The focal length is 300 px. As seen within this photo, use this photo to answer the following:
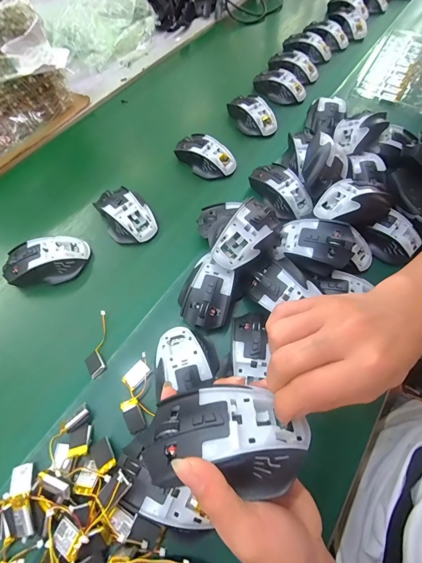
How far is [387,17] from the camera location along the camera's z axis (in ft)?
2.689

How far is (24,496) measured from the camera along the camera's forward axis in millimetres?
309

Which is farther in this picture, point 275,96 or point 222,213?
point 275,96

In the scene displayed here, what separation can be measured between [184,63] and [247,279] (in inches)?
31.11

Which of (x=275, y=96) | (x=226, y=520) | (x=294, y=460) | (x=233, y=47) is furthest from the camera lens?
(x=233, y=47)

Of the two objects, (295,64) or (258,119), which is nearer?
(258,119)

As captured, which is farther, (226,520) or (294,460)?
(294,460)

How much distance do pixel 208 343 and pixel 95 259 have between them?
224 mm

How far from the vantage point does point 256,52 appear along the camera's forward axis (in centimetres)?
89.3

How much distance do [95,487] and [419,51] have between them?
41.36 inches

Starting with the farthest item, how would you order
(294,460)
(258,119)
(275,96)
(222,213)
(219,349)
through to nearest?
(275,96), (258,119), (222,213), (219,349), (294,460)

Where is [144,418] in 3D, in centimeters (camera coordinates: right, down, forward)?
(-7.5, 15.5, 35.3)

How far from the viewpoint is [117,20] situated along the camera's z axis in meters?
0.703

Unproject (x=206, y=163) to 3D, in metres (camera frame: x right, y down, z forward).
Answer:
(-0.008, -0.205, 0.523)

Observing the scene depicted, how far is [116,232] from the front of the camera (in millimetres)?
469

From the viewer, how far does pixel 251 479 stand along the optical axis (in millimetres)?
202

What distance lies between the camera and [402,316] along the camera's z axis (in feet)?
0.702

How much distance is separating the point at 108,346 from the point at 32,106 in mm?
475

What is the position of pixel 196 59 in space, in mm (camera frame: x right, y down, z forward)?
(-42, -655, 876)

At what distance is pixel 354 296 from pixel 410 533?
276 millimetres

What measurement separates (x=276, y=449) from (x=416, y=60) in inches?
35.49

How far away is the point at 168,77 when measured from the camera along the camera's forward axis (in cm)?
86.4

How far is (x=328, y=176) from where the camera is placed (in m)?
0.461
